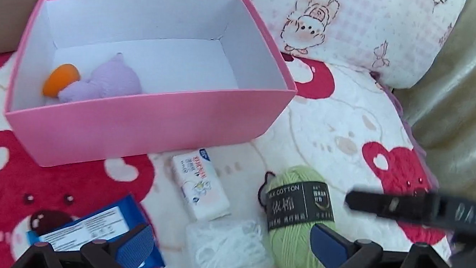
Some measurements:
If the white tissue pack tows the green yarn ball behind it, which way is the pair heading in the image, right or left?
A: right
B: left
B
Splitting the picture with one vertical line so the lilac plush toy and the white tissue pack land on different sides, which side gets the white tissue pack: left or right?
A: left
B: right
B
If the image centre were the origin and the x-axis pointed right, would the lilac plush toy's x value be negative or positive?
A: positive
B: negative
B
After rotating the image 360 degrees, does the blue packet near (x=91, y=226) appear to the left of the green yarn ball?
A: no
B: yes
B
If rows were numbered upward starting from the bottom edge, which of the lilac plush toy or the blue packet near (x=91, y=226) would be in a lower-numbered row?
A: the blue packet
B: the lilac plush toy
A
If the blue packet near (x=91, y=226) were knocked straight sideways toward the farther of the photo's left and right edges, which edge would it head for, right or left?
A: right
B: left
A
